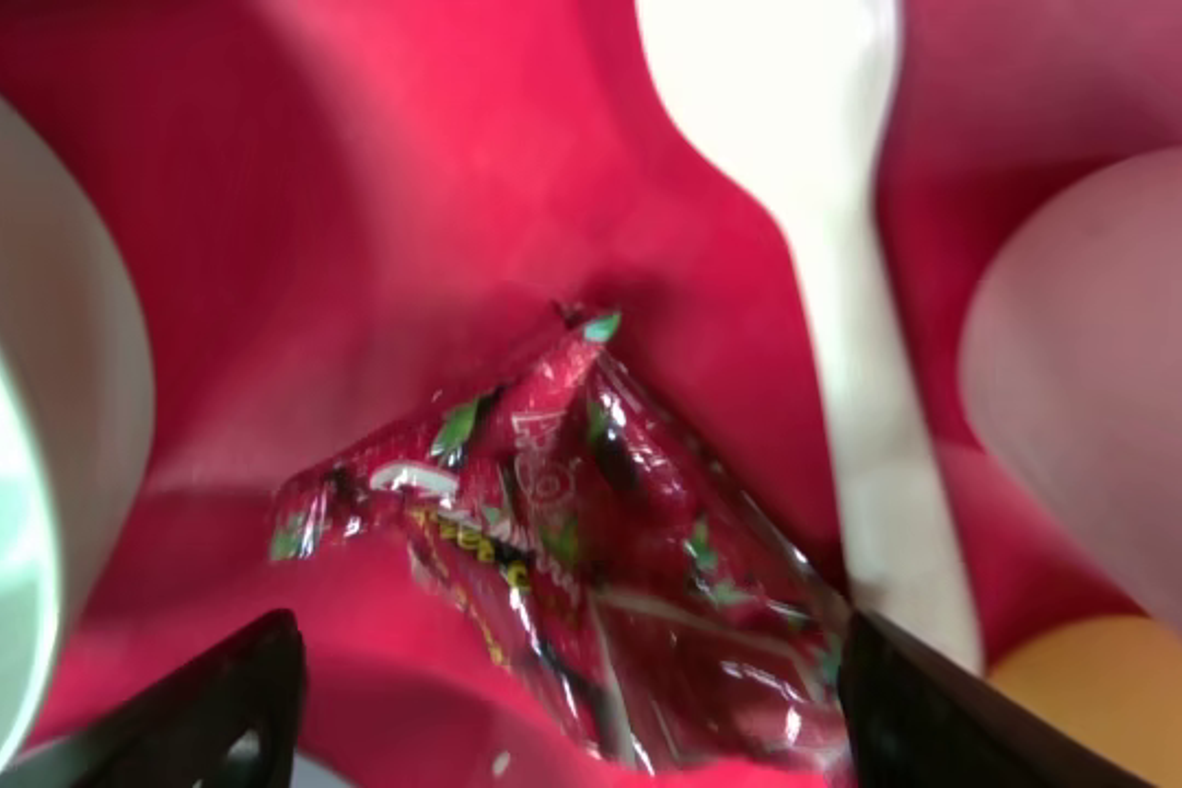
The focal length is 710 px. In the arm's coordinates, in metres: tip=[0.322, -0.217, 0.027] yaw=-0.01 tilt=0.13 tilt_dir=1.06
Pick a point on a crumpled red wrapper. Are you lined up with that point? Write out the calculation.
Crumpled red wrapper: pixel (578, 546)
Spot straight below the gripper: (567, 582)
Gap right in the picture ≈ 0.002 m
Gap up in the picture ≈ 0.005 m
Picture right, in the arm's axes = (cos(yaw), sin(yaw)) = (cos(-0.01), sin(-0.01)) = (1.000, -0.010)
Picture up, in the arm's axes = (-sin(yaw), cos(yaw)) = (0.010, 1.000)
Move = gap right * picture right + gap up * picture up = 0.002 * (1.000, -0.010) + 0.005 * (0.010, 1.000) = (0.002, 0.005) m
New position = tip + move = (0.322, -0.217) + (0.002, 0.005) = (0.324, -0.212) m
Distance to move = sqrt(0.002^2 + 0.005^2) = 0.005 m
Lined up (within 0.02 m)? 0.005 < 0.02, so yes
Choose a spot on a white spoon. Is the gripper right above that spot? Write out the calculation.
White spoon: pixel (819, 219)
Spot straight below the gripper: (567, 582)
Gap right in the picture ≈ 0.037 m
Gap up in the picture ≈ 0.053 m
Picture right, in the arm's axes = (cos(yaw), sin(yaw)) = (cos(-0.01), sin(-0.01)) = (1.000, -0.010)
Picture up, in the arm's axes = (-sin(yaw), cos(yaw)) = (0.010, 1.000)
Move = gap right * picture right + gap up * picture up = 0.037 * (1.000, -0.010) + 0.053 * (0.010, 1.000) = (0.038, 0.053) m
New position = tip + move = (0.322, -0.217) + (0.038, 0.053) = (0.360, -0.164) m
Distance to move = sqrt(0.038^2 + 0.053^2) = 0.065 m
Lined up (within 0.02 m)? 0.065 >= 0.02, so no
